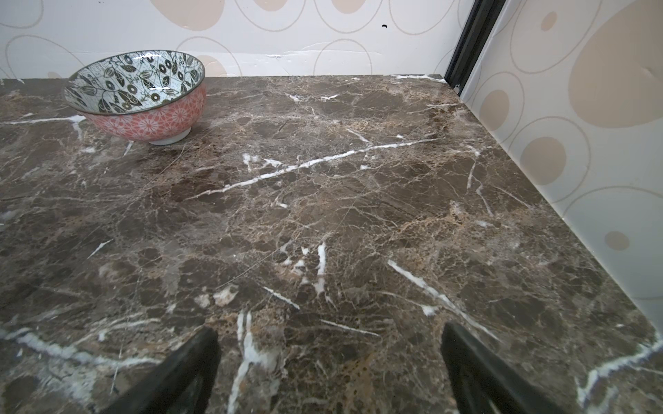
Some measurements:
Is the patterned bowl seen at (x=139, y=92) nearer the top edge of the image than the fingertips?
yes
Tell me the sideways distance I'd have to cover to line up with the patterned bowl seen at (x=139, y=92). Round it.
22 centimetres to the left
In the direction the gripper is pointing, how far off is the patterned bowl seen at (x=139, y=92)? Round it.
22 centimetres
